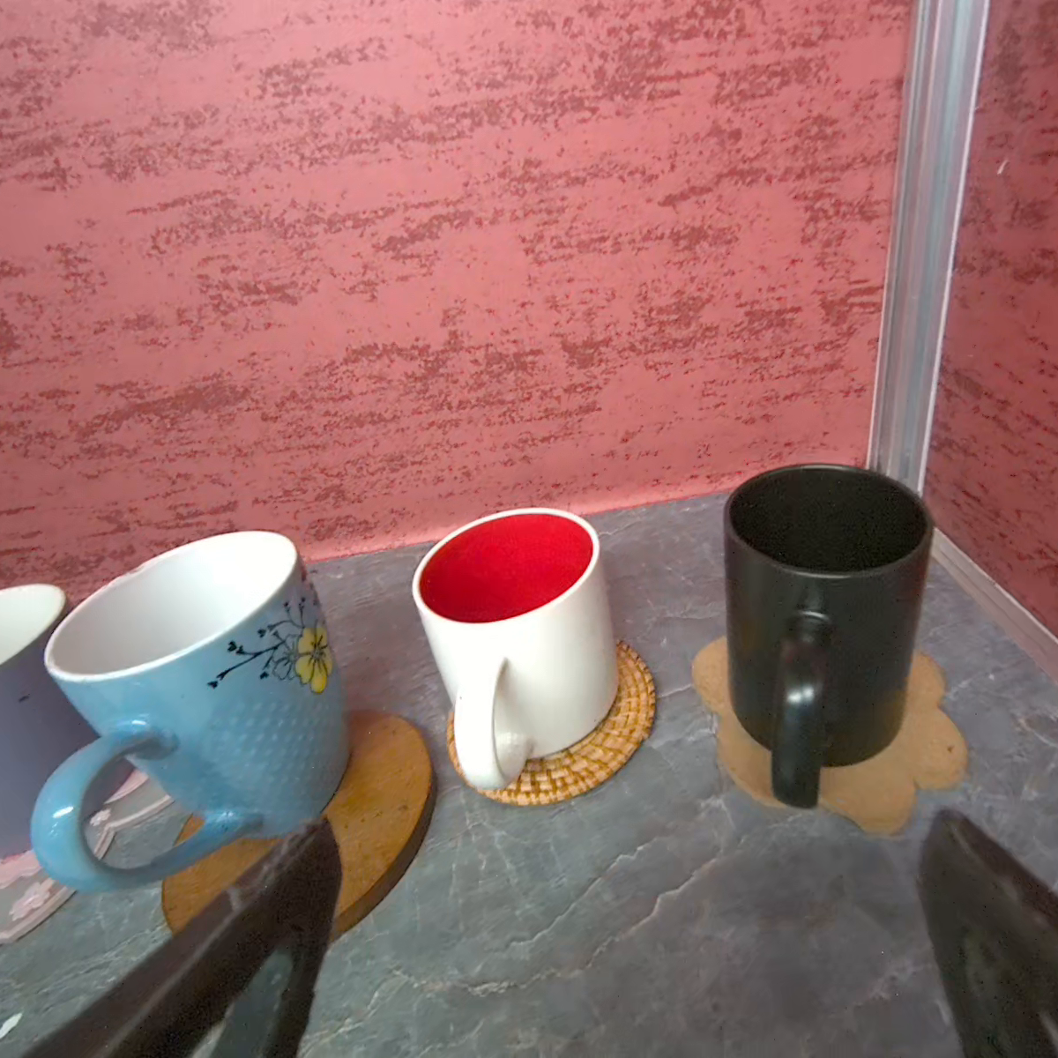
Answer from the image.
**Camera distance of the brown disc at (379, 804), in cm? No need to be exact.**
That's 26 cm.

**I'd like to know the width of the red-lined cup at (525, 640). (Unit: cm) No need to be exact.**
Something like 8 cm.

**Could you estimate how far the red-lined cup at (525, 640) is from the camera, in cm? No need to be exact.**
Looks like 24 cm.

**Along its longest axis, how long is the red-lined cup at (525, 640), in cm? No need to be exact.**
Estimated 11 cm.

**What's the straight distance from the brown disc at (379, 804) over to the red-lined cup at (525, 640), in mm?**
Around 103 mm, point to point.

